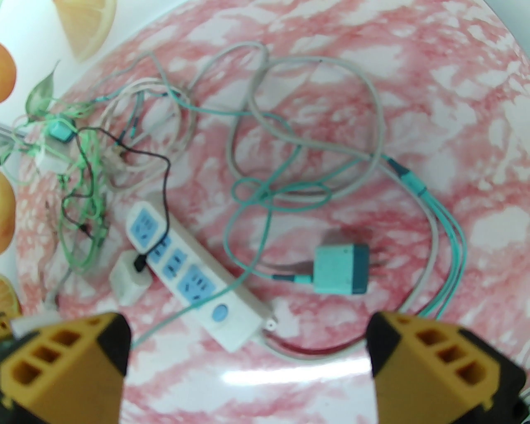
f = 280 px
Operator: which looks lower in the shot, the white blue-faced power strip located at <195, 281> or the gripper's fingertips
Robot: the gripper's fingertips
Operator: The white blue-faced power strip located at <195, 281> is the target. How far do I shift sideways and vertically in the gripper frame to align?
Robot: left by 2.0 inches, down by 3.8 inches
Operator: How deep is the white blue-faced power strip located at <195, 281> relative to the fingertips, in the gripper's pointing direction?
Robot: 5.1 inches
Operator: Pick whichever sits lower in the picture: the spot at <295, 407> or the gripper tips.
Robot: the spot at <295, 407>
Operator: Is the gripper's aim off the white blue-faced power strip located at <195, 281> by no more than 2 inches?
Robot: no
